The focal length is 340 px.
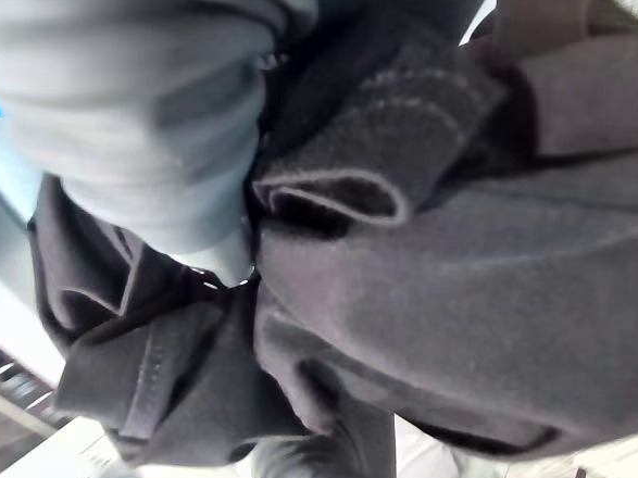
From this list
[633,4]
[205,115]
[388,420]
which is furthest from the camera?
[633,4]

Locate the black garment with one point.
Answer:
[460,278]

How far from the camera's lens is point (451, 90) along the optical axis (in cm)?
7.2

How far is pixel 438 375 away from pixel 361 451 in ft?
0.283

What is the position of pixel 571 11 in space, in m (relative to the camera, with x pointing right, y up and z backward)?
(0.052, 0.047, -0.073)

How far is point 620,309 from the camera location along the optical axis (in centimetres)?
7.6

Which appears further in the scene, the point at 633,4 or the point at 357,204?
the point at 633,4

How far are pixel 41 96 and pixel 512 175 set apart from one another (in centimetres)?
9.3

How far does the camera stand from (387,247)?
68 mm

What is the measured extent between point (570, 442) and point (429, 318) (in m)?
0.046

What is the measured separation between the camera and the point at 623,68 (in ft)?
0.240

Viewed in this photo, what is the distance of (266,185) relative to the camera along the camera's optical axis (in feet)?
0.244

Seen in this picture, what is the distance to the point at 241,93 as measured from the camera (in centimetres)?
6.1

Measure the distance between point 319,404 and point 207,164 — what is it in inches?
3.79

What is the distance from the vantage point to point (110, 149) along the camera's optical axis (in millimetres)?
71

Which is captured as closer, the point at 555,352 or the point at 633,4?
the point at 555,352

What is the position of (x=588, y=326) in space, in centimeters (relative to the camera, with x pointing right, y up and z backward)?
(6.1, -2.0, -8.0)

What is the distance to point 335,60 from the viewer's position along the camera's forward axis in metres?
0.075
